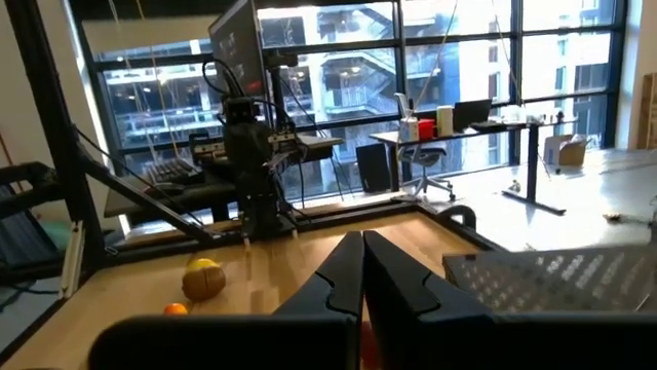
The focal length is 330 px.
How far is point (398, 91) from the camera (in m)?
3.909
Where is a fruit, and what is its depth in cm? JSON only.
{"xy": [203, 279], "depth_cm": 52.7}
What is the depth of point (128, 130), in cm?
337.3
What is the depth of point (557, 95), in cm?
428.9
